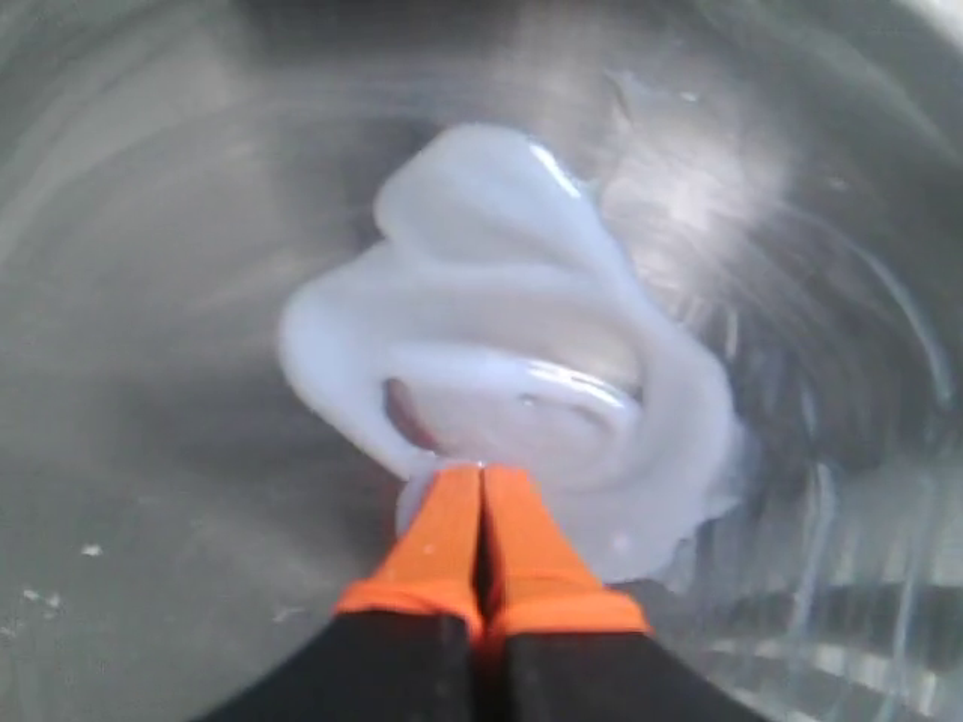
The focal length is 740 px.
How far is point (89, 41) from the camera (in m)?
0.098
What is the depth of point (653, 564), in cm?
12.9
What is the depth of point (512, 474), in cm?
11.2
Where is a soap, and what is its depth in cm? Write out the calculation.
Location: (497, 331)
Endpoints: (375, 207), (659, 577)
Size in pixels = √((659 - 375)² + (577 - 207)²) = 466 px
Physical size ≈ 7.9 cm
Depth = focal length · physical size / size in pixels = 740 · 7.9 / 466 = 12.5 cm
